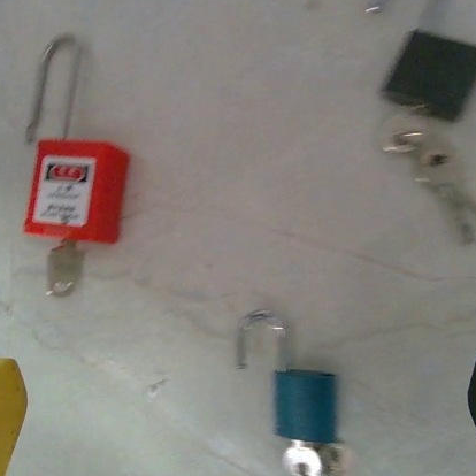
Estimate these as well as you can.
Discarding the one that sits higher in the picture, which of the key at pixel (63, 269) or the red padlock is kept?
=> The key.
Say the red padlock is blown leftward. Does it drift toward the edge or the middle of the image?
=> The edge.
